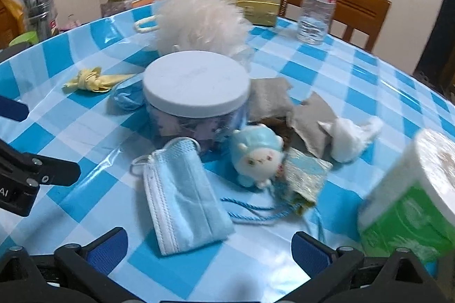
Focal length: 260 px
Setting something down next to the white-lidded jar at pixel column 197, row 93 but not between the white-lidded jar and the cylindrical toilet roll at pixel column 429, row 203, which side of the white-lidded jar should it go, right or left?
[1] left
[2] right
1
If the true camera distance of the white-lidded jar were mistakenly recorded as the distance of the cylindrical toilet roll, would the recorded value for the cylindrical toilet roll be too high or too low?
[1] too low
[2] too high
2
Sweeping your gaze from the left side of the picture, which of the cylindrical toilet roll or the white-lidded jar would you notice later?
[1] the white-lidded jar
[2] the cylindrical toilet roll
2
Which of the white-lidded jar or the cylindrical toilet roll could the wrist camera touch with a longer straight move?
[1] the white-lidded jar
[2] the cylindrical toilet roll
1
